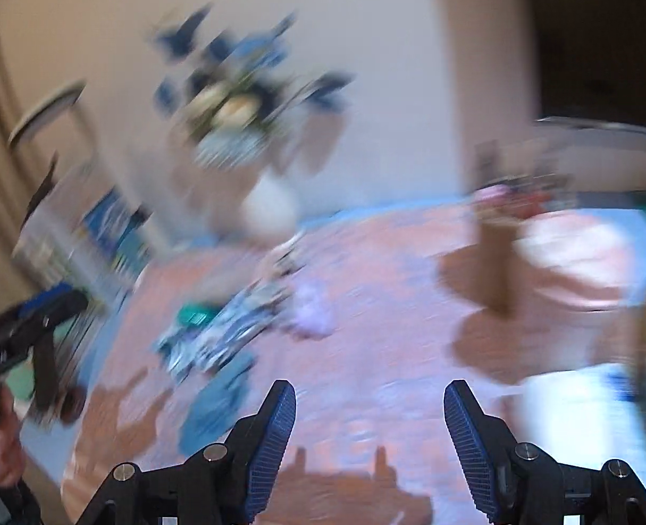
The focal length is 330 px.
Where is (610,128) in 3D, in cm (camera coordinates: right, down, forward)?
(33.8, -18.2, 26.0)

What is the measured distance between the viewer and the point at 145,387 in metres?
0.392

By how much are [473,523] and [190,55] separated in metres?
0.676

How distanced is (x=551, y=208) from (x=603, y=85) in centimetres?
22.0

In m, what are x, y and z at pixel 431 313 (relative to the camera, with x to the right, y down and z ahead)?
(0.115, 0.053, 0.331)

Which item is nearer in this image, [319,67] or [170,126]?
[319,67]

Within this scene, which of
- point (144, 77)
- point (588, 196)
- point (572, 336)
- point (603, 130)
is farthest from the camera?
point (144, 77)

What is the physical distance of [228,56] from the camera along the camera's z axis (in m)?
0.396

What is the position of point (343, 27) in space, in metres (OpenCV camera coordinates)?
(0.015, -0.326, 0.366)

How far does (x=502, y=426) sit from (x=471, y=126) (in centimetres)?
45.6

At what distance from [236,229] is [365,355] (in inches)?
17.21

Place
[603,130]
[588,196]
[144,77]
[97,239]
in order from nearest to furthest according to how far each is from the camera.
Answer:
[603,130], [588,196], [144,77], [97,239]

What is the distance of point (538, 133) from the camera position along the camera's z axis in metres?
0.387

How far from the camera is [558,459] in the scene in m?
0.139

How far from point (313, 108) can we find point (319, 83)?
47 mm

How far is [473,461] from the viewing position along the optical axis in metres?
0.072

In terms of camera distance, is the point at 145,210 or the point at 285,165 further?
the point at 145,210

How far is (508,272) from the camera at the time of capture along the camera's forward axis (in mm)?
255

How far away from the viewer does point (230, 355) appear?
0.374 m

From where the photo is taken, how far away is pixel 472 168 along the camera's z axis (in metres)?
0.463

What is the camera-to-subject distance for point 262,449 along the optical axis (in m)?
0.078

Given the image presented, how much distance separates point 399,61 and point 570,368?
41.9 centimetres

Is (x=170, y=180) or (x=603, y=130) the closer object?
(x=603, y=130)
